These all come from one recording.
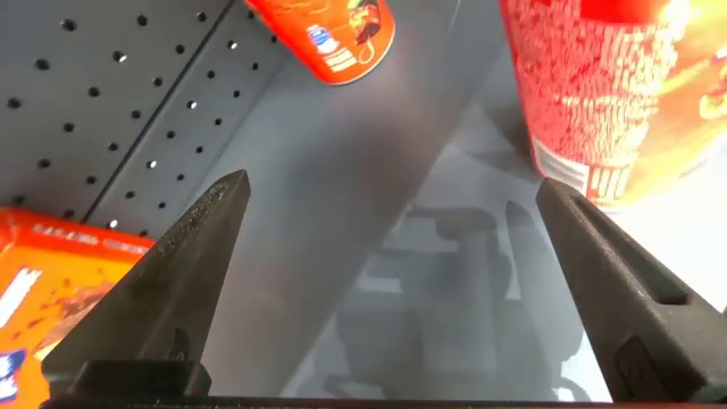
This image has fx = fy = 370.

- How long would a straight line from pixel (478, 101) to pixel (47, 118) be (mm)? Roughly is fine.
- ~235 millimeters
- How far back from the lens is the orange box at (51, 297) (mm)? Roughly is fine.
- ~201 millimeters
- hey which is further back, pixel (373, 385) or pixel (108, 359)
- pixel (373, 385)
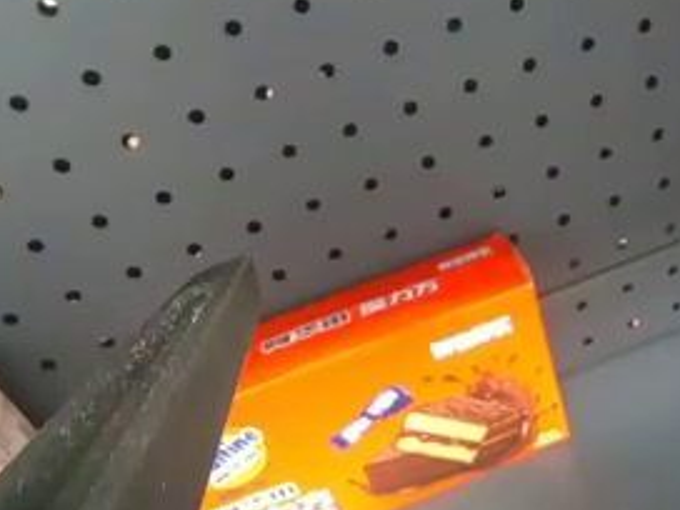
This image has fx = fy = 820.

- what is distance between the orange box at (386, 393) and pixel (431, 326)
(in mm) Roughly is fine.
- ~36 millimeters
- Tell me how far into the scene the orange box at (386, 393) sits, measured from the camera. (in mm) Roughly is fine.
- ~332 millimeters
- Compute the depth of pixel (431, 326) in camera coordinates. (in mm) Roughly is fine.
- ~318 millimeters
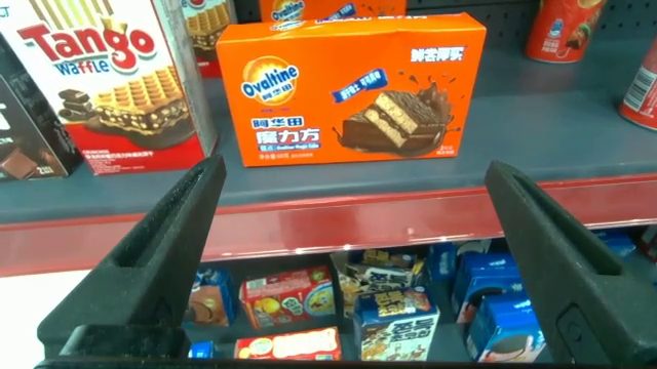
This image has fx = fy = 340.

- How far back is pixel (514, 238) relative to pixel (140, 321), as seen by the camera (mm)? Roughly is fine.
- ~37 millimeters
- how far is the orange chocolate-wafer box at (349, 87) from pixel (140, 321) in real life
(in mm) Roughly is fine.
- ~201 millimeters
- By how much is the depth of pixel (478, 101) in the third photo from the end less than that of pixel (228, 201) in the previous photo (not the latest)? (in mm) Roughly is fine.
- 127 millimeters
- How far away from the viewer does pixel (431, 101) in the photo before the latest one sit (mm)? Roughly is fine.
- ~318 millimeters
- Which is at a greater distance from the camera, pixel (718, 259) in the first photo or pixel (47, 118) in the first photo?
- pixel (47, 118) in the first photo
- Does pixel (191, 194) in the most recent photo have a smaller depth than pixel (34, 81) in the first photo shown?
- yes
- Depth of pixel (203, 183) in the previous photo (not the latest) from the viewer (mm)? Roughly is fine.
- ~322 millimeters
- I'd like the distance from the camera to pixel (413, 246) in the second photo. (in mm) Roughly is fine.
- ~351 millimeters
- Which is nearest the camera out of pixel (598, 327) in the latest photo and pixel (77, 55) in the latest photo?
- pixel (598, 327) in the latest photo
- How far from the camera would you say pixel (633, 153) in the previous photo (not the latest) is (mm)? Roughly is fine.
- ~342 millimeters
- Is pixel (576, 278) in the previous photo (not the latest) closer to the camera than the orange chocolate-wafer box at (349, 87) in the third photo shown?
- no
